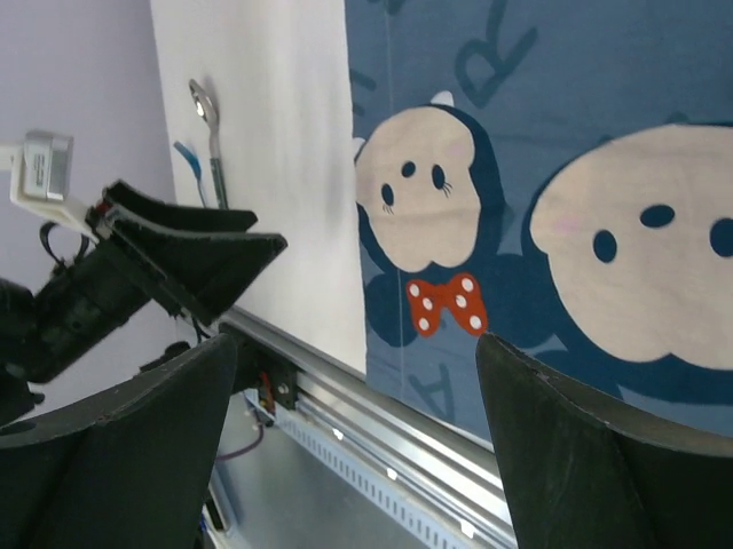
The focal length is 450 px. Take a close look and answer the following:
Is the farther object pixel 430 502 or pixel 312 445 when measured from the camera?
pixel 312 445

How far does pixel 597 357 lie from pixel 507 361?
0.201m

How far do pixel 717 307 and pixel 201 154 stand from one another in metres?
0.615

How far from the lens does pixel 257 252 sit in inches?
13.22

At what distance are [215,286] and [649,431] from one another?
0.298 meters

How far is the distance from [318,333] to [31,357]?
0.271m

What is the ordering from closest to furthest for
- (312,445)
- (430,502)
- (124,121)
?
1. (430,502)
2. (312,445)
3. (124,121)

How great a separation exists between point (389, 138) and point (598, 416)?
322 millimetres

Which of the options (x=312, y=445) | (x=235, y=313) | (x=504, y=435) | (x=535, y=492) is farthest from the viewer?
(x=235, y=313)

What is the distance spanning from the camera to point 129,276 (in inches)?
11.87

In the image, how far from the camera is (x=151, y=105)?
74.8 cm

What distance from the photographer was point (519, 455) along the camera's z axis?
11.0cm

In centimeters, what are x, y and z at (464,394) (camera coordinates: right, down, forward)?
(8.1, 9.6, 37.3)

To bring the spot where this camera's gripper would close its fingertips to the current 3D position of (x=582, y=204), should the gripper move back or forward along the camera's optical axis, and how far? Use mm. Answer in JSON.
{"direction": "forward", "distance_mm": 120}

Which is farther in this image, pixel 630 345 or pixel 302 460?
pixel 302 460

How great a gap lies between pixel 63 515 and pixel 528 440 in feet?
0.297

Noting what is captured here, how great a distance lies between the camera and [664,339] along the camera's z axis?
0.253 meters

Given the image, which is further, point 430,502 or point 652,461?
point 430,502

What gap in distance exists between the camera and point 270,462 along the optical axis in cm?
68.7

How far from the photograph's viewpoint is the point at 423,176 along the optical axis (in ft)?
1.161

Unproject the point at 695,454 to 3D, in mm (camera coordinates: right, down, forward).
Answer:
(39, 21, 53)

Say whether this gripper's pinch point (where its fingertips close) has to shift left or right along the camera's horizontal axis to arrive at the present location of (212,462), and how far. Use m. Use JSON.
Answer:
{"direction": "left", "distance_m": 0.039}

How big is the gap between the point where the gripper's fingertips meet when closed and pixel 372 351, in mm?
305

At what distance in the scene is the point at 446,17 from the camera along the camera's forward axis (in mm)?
309

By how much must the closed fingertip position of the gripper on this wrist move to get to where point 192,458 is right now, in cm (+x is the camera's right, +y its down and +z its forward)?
(-3.9, 2.4, -3.9)

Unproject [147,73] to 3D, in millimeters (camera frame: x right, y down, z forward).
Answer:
(-361, -337, 731)

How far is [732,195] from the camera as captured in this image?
217 millimetres
